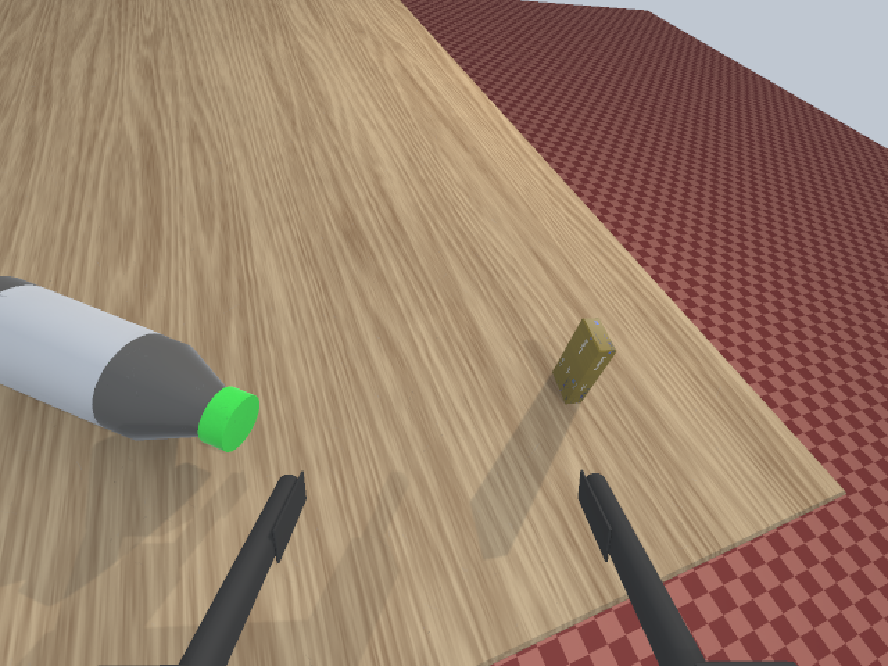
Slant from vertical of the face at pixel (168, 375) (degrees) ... 66
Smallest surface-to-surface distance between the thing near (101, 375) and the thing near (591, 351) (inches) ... 7.3
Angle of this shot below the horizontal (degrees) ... 48
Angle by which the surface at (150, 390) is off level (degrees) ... 36
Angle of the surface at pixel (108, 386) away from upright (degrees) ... 52
